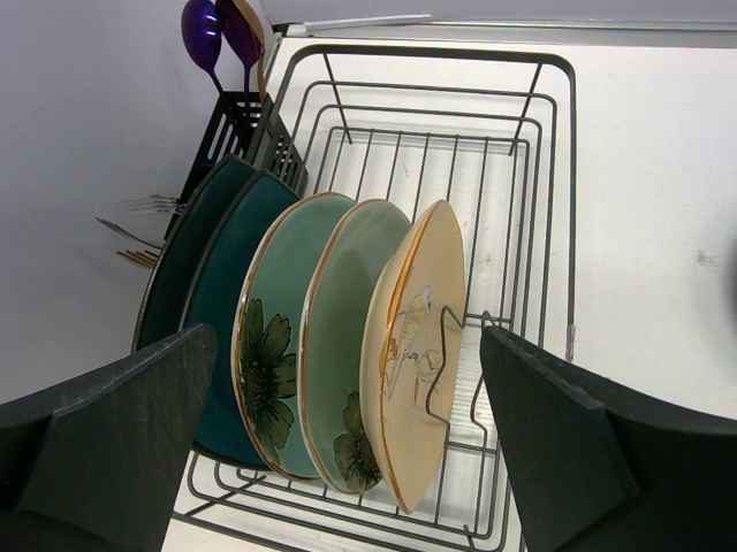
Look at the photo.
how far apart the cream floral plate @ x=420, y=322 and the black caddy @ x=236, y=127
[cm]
It comes to 26.4 cm.
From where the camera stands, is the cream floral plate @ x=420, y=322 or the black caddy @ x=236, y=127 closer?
Closer: the cream floral plate
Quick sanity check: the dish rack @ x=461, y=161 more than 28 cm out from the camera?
Yes
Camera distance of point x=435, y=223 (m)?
Point x=435, y=223 sits about 0.273 m away.
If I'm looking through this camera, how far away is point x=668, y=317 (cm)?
Estimated at 38.8 cm.
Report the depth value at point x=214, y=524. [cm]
Estimated at 37.7 cm.
